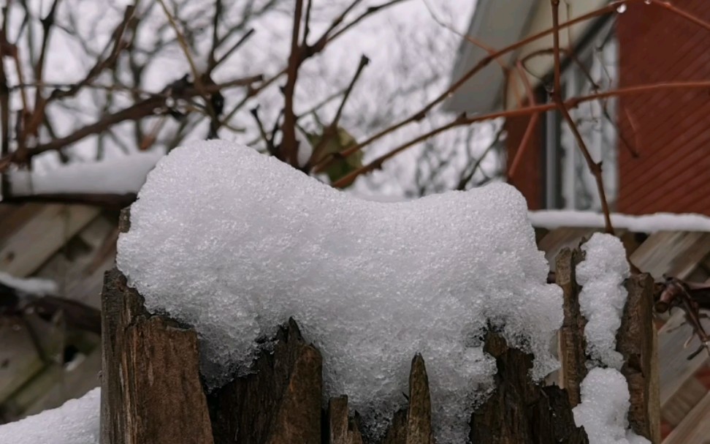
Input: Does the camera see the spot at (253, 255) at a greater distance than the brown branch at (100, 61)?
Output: No.
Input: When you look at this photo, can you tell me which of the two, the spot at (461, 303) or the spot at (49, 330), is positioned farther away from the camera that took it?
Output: spot at (49, 330)
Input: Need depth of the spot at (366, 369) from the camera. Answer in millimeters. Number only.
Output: 538
